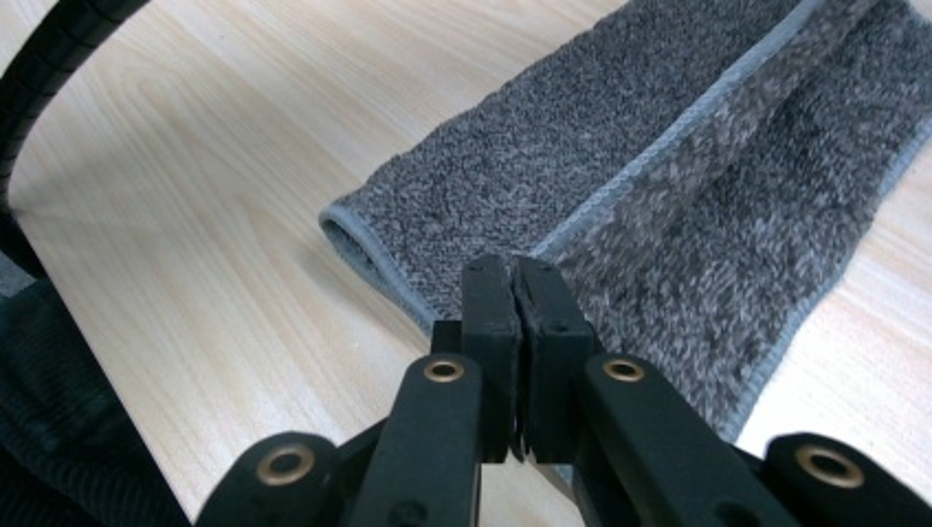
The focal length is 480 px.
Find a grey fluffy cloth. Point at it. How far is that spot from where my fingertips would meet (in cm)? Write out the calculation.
Where the fingertips would meet: at (503, 291), depth ≈ 11.2 cm
Grey fluffy cloth: at (680, 163), depth ≈ 16.8 cm
Ahead = object depth - fingertip depth = 16.8 - 11.2 = 5.6 cm
Right of the fingertips ≈ 6.7 cm
Down from the fingertips ≈ -4.2 cm
Straight-line distance = √(ahead² + right² + down²) = √(5.6² + 6.7² + (-4.2)²) = 9.7 cm
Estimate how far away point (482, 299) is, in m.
0.09
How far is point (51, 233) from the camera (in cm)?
18.1
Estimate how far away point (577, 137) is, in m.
0.20
